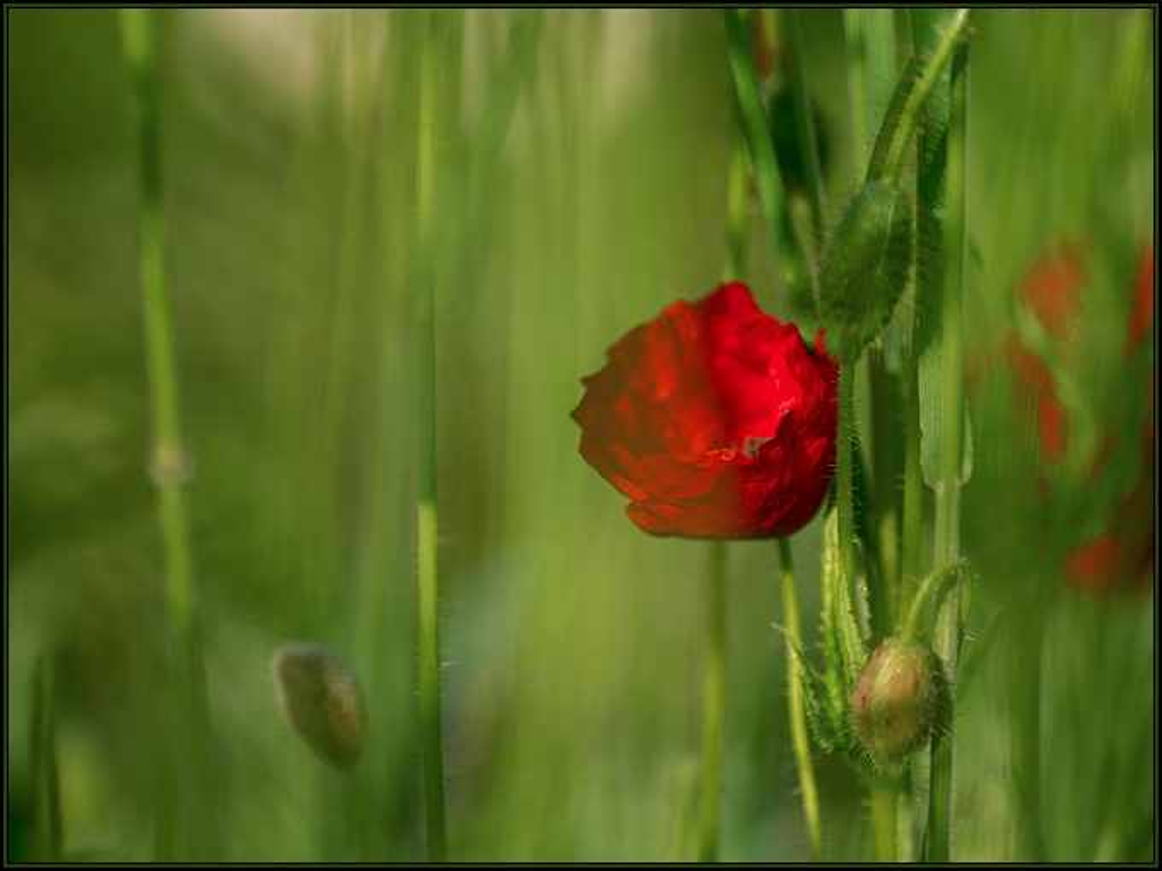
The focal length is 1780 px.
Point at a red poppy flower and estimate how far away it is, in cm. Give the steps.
Location: (713, 420)
Edge pixels: (586, 390), (833, 448)
Size in pixels = √((833 - 586)² + (448 - 390)²) = 254 px
Physical size ≈ 3.3 cm
Depth = focal length × physical size / size in pixels = 1780 × 3.3 / 254 = 23.1 cm
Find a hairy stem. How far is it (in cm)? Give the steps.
Location: (797, 702)
Edge pixels: (783, 538), (817, 859)
Size in pixels = √((817 - 783)² + (859 - 538)²) = 323 px
Physical size ≈ 4.4 cm
Depth = focal length × physical size / size in pixels = 1780 × 4.4 / 323 = 24.2 cm
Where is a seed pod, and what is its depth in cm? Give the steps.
Location: (867, 268)
Edge pixels: (839, 359), (891, 185)
Size in pixels = √((891 - 839)² + (359 - 185)²) = 182 px
Physical size ≈ 2.2 cm
Depth = focal length × physical size / size in pixels = 1780 × 2.2 / 182 = 21.5 cm
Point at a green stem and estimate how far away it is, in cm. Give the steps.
Location: (429, 461)
Edge pixels: (429, 17), (429, 858)
Size in pixels = 858 - 17 = 841 px
Physical size ≈ 10.8 cm
Depth = focal length × physical size / size in pixels = 1780 × 10.8 / 841 = 22.9 cm
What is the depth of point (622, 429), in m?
0.235
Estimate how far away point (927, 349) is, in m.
0.230
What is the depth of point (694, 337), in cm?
23.5
